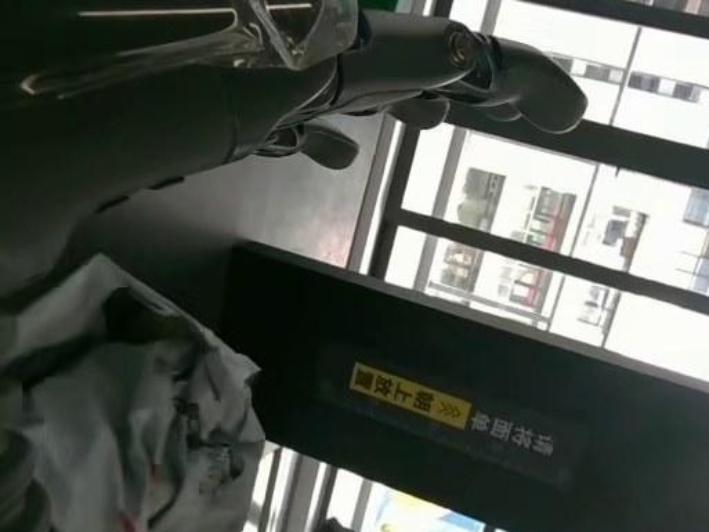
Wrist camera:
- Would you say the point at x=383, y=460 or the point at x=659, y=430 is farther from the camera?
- The point at x=383, y=460.
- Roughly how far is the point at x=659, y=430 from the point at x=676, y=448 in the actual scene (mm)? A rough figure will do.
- 17 mm.
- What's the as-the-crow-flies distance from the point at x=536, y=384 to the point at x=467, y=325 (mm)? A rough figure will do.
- 66 mm.
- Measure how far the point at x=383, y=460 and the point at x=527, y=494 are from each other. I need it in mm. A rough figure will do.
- 114 mm.
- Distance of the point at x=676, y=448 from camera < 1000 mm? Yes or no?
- Yes.
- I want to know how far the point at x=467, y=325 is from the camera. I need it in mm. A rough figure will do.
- 437 mm.
